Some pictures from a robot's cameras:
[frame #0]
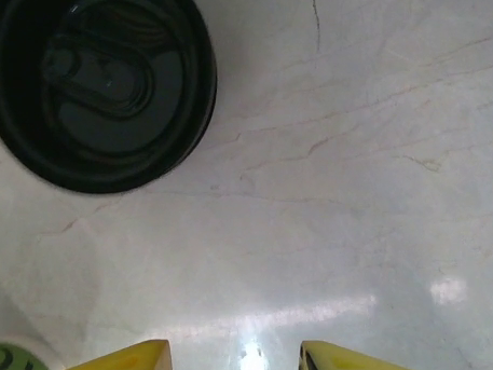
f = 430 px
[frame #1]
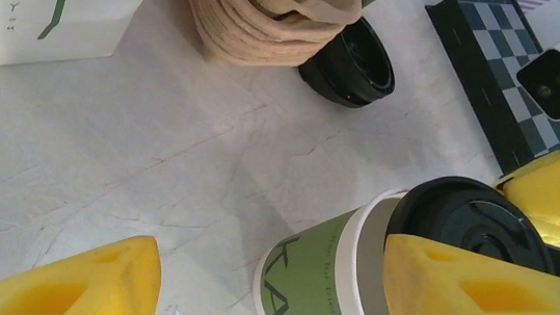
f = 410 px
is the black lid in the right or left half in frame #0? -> left
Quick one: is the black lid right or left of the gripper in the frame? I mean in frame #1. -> right
